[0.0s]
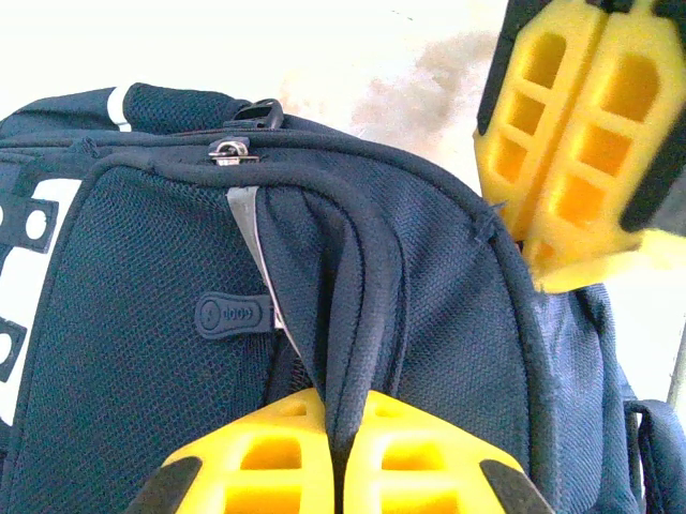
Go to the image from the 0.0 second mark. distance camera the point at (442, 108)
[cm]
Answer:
29.8
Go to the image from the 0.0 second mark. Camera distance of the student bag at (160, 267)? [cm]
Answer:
11.7
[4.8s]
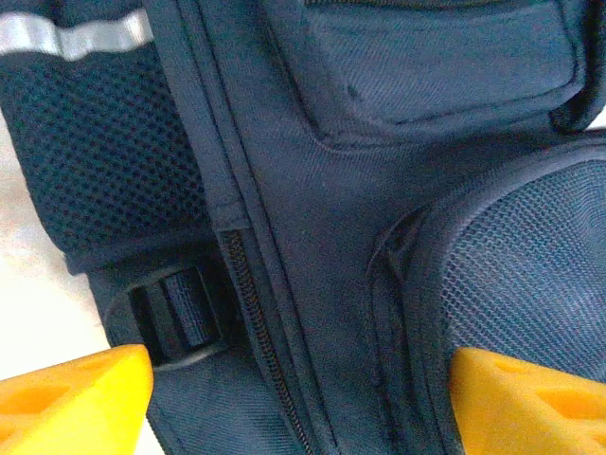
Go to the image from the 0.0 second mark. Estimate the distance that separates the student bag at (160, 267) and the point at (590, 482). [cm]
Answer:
12.7
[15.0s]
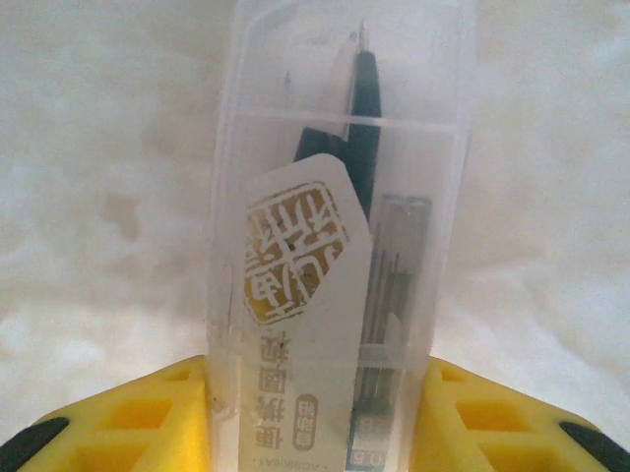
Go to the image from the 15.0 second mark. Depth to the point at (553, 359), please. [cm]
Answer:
11.2
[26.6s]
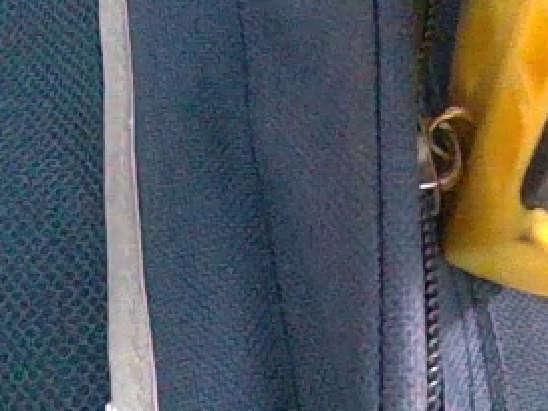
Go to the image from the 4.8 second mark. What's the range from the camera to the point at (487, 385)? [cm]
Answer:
7.7
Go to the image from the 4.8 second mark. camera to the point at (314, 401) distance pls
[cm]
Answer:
11.4
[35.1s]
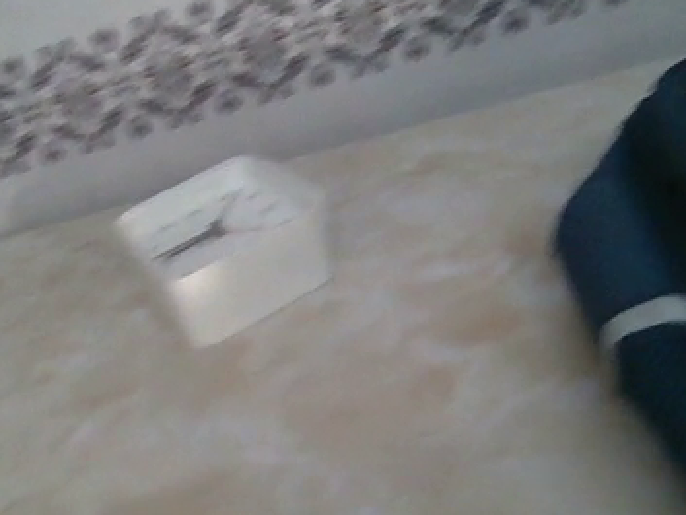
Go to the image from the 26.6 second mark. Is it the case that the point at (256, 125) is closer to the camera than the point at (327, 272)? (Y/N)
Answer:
N
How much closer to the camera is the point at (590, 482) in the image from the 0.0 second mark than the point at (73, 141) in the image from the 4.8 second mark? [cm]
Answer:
2.6
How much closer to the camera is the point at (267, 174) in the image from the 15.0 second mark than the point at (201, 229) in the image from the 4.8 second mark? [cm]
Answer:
6.7
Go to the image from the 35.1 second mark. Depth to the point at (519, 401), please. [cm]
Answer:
28.3
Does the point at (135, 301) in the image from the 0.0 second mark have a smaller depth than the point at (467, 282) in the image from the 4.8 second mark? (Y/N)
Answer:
N
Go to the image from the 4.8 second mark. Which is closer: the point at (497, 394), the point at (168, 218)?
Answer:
point at (497, 394)
